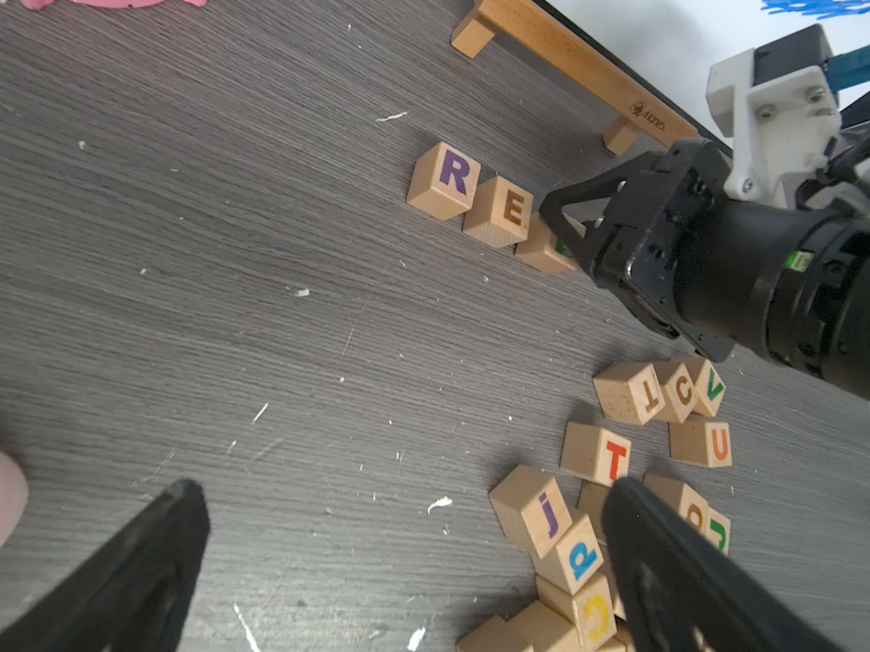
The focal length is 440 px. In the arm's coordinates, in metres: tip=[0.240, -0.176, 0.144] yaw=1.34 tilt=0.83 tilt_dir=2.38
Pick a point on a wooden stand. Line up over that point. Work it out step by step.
Wooden stand: pixel (504, 10)
Where the gripper would land: (261, 432)
Offset right in the picture ~ 0.115 m
Offset up in the picture ~ 0.220 m
Picture right, in the arm's axes = (cos(yaw), sin(yaw)) = (cos(1.34), sin(1.34)) = (0.229, 0.973)
Picture up, in the arm's axes = (-sin(yaw), cos(yaw)) = (-0.973, 0.229)
Move = offset right * picture right + offset up * picture up = 0.115 * (0.229, 0.973) + 0.220 * (-0.973, 0.229) = (-0.188, 0.162) m
Target = tip + move = (0.240, -0.176) + (-0.188, 0.162) = (0.052, -0.014) m
Distance to move = sqrt((-0.188)**2 + 0.162**2) = 0.248 m
Already lined up (within 0.02 m)? 0.248 >= 0.02, so no
